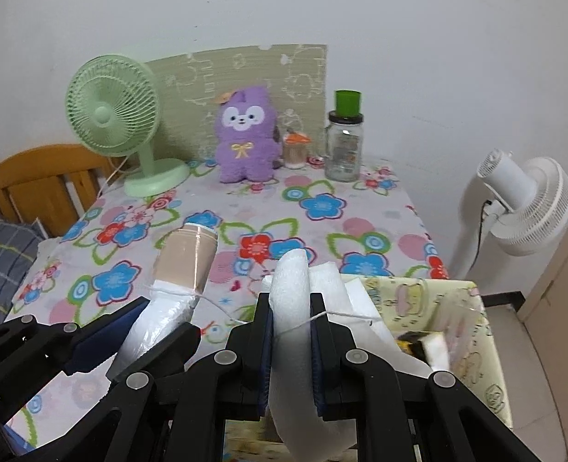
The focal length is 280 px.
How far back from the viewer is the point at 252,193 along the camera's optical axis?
558mm

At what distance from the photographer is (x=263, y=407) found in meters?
0.068

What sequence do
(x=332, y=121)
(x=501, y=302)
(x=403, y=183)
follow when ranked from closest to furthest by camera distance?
(x=332, y=121) < (x=403, y=183) < (x=501, y=302)

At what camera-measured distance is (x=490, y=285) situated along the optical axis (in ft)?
3.275

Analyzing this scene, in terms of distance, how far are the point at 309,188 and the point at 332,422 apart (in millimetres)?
505

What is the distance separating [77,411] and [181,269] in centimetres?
27.3

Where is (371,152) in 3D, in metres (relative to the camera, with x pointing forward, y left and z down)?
(0.683, -0.224, -0.201)

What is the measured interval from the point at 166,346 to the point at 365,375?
3.09 inches

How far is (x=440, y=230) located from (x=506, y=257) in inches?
16.91

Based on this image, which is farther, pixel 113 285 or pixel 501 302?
pixel 501 302

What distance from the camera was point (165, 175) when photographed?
605mm

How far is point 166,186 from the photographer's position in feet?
1.942

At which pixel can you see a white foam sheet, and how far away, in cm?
[296, 284], 10.8 cm

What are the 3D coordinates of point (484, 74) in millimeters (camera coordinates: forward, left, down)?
(511, -515, -405)

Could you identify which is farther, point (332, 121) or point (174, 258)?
point (332, 121)

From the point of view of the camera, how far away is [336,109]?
51.1 centimetres

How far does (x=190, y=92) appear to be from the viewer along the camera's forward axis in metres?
0.611

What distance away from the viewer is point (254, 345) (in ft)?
0.276

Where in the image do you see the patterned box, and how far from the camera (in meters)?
(483, 321), 0.186 meters
